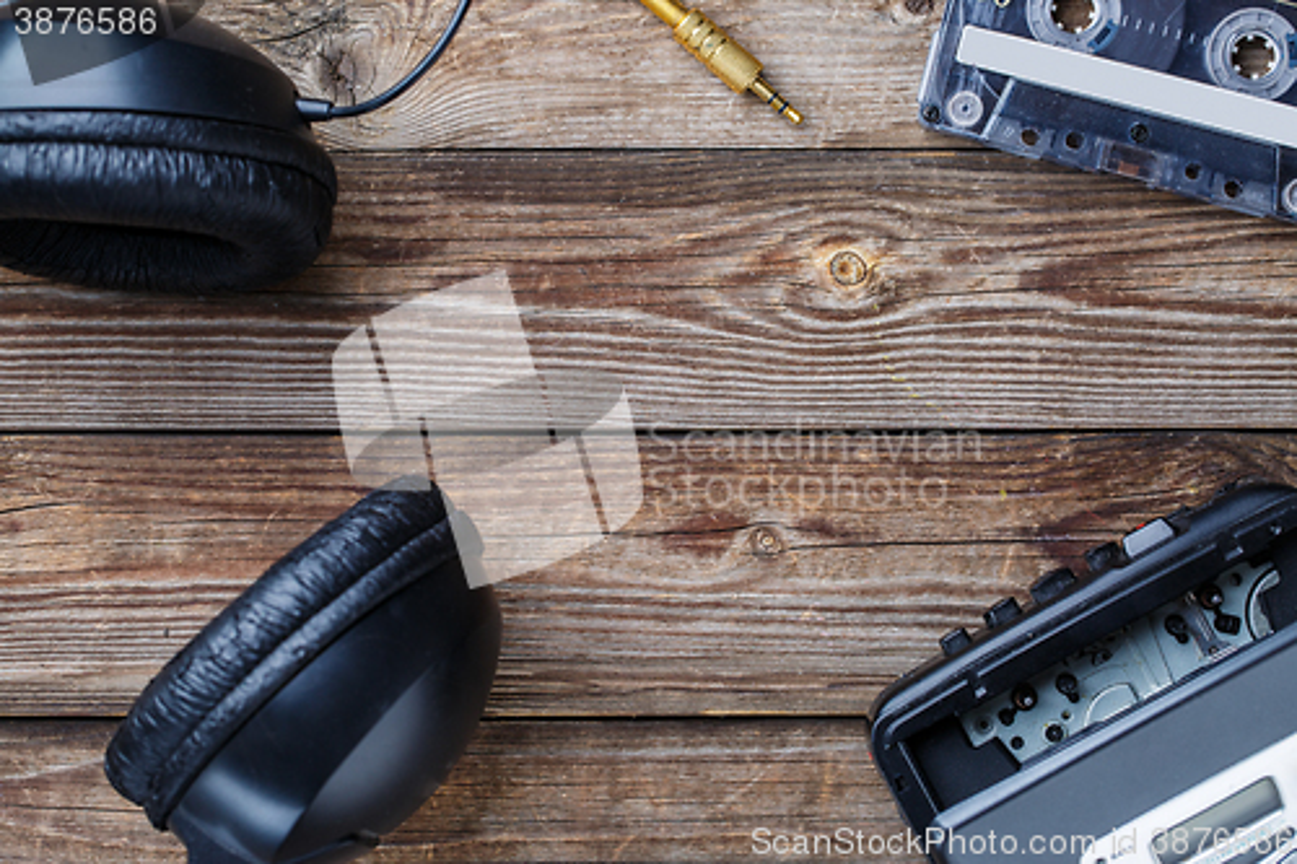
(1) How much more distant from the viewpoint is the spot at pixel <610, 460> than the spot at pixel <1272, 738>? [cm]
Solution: 7.4 centimetres
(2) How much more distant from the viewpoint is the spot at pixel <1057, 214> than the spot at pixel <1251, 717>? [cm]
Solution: 7.2 centimetres
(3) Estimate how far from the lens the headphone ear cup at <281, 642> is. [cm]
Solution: 23.6 centimetres
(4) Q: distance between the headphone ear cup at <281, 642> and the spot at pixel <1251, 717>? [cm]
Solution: 21.3 centimetres
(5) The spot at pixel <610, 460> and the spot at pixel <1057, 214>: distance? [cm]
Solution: 14.6 centimetres
